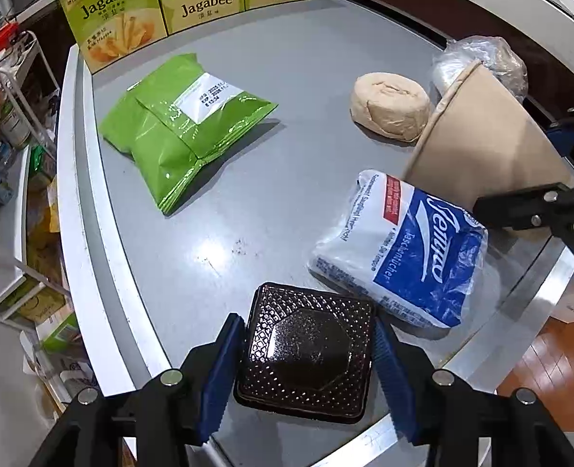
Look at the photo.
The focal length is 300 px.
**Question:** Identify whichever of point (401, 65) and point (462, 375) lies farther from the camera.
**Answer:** point (401, 65)

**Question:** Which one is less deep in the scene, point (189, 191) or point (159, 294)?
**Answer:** point (159, 294)

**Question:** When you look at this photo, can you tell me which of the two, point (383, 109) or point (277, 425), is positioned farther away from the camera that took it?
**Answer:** point (383, 109)

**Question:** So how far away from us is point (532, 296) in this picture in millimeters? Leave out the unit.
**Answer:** 119

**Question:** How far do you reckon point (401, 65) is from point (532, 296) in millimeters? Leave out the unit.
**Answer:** 220

